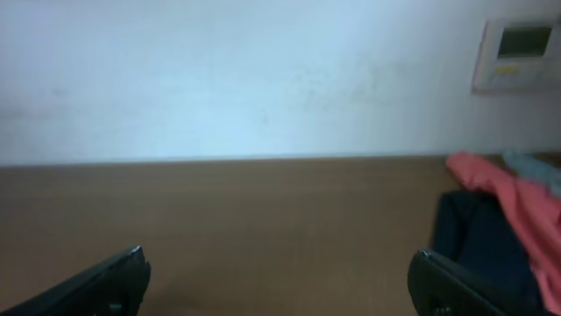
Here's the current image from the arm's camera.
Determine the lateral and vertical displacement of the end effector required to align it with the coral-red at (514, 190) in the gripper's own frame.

right 0.324 m and down 0.131 m

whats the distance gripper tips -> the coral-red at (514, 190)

0.439 m

